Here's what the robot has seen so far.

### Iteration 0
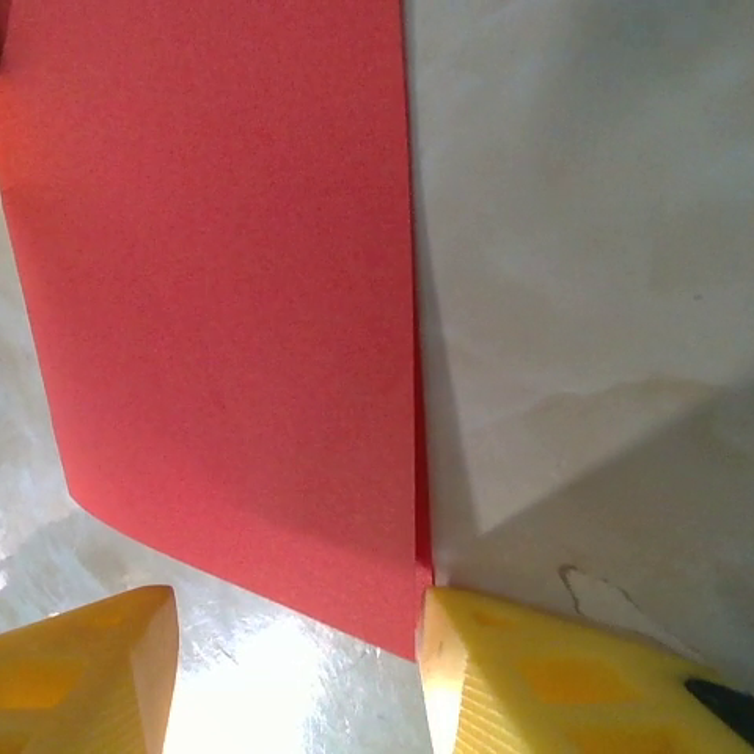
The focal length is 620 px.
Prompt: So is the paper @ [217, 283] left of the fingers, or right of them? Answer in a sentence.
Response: Pretty sure it's left.


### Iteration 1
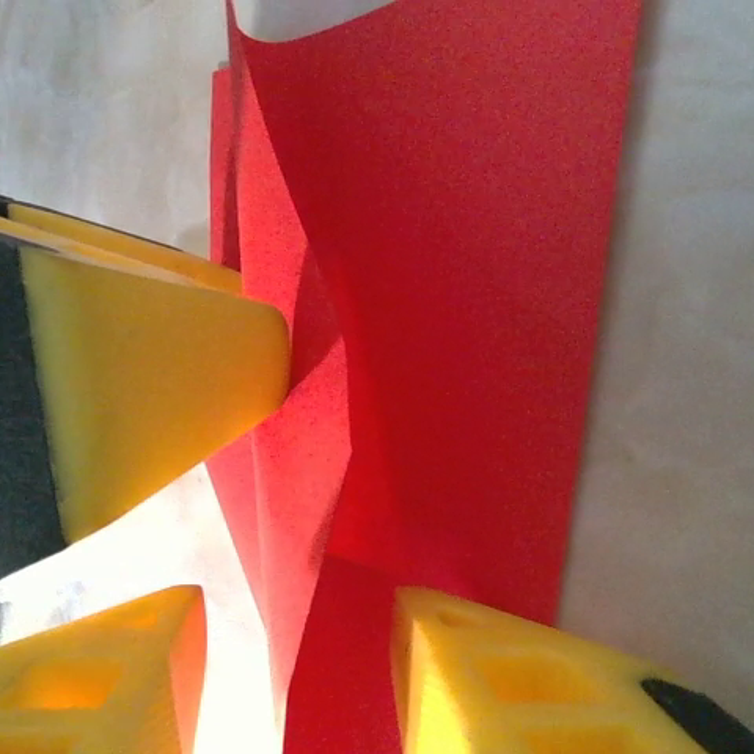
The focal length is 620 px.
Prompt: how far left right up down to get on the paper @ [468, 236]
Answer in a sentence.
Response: Slide 2.6 centimeters right and 5.1 centimeters up.


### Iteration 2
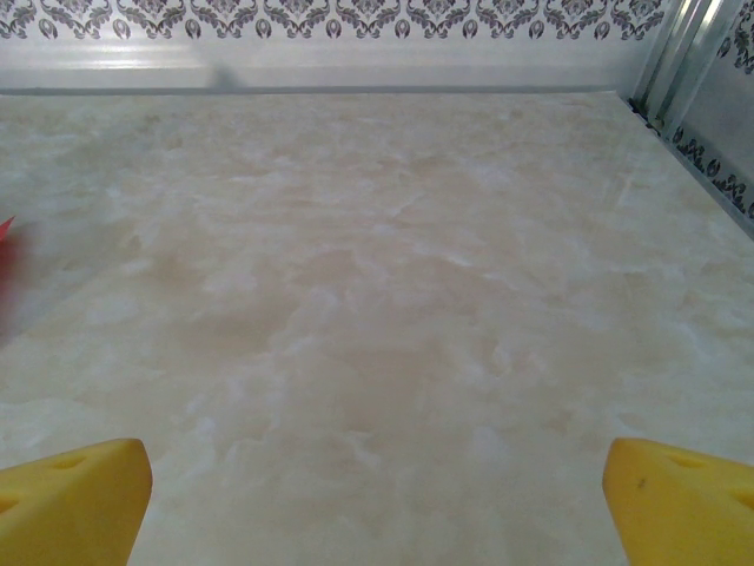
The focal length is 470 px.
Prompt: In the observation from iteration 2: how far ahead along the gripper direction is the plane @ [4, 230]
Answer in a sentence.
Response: It's 17.0 centimeters.

